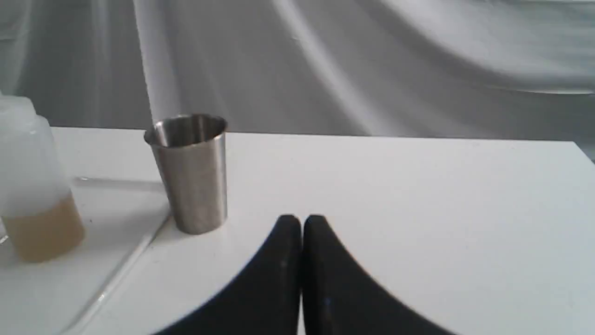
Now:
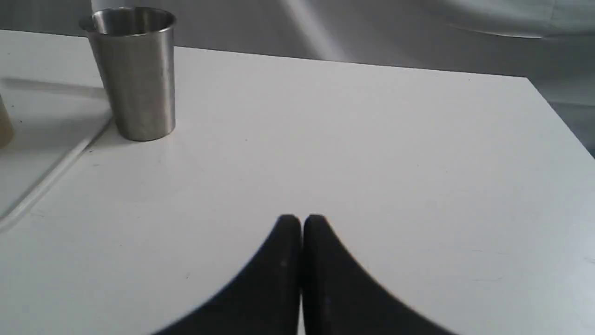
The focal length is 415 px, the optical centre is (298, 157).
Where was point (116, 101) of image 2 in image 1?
[174, 200]
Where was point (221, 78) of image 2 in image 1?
[268, 163]
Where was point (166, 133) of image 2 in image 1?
[220, 224]
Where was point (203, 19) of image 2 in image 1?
[250, 97]
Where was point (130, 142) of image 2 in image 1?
[187, 236]
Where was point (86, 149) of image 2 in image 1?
[148, 245]
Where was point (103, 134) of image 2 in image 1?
[163, 229]
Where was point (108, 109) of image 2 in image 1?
[167, 203]
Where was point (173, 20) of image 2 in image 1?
[225, 125]
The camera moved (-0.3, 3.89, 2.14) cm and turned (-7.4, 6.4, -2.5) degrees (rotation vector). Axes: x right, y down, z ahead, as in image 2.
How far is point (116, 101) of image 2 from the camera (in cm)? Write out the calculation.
Same point in image 1: (174, 200)
Lens distortion: small
Without the rotation = (174, 200) rotated by (7.4, -6.4, 2.5) degrees = (121, 140)
Parallax in y = 140 - 101 = 39 px
Pixels from centre = 140 - 157 = -17 px
Depth = (focal length × move down - pixels from centre × move ahead) / parallax = (415 × 3.89 - (-17) × 2.14) / 39 = (1614.35 - (-36.38)) / 39 = 1650.73 / 39 = 42.3 cm
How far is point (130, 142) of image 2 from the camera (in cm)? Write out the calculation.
Same point in image 1: (187, 236)
Lens distortion: small
Without the rotation = (187, 236) rotated by (7.4, -6.4, 2.5) degrees = (135, 177)
Parallax in y = 177 - 142 = 35 px
Pixels from centre = 177 - 157 = 20 px
Depth = (focal length × move down - pixels from centre × move ahead) / parallax = (415 × 3.89 - 20 × 2.14) / 35 = (1614.35 - 42.8) / 35 = 1571.55 / 35 = 44.9 cm
